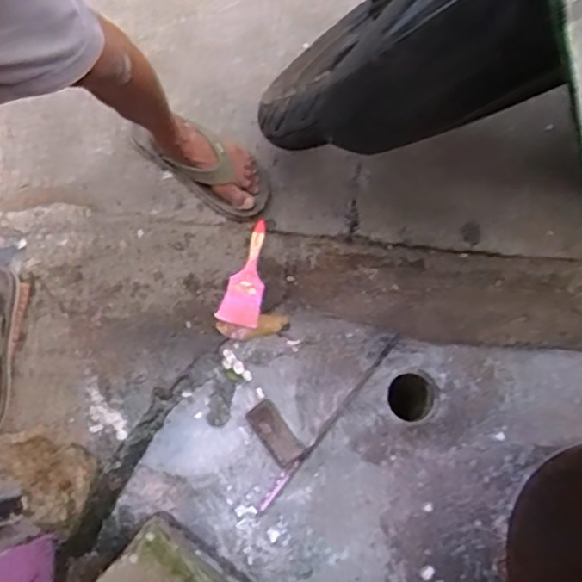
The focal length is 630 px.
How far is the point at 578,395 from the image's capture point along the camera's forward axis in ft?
3.645

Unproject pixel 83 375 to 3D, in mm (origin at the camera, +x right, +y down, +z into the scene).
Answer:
(-340, 139, 1013)

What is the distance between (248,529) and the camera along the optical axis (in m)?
1.016

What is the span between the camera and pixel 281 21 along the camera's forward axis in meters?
1.168

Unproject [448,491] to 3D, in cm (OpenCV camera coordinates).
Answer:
(25.5, 32.7, 105.2)

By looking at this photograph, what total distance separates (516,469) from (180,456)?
0.554 meters

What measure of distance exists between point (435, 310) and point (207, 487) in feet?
1.611

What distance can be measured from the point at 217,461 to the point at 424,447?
34.7cm

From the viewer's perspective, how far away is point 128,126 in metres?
1.090

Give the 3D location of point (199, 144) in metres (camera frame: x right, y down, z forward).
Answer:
(-0.155, -0.248, 1.045)

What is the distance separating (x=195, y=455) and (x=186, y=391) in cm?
10.7

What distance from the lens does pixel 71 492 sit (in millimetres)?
916

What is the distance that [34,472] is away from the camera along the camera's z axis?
904 mm

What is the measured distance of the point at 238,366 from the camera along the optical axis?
41.99 inches

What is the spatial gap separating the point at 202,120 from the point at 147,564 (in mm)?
727

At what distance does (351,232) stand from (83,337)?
49.2 cm

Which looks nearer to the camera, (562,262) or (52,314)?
(52,314)

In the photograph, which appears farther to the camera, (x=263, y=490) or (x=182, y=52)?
(x=182, y=52)

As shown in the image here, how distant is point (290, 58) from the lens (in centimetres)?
113.0

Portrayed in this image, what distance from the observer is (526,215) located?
3.816 ft

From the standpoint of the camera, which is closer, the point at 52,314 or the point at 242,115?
the point at 52,314
